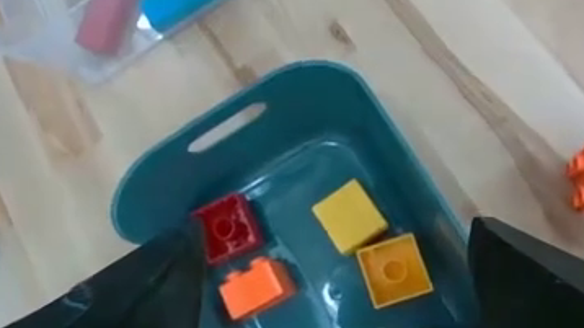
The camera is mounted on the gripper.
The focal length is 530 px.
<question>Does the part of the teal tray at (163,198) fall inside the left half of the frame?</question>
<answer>Yes.</answer>
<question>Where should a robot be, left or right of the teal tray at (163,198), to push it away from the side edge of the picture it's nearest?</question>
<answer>Left.</answer>
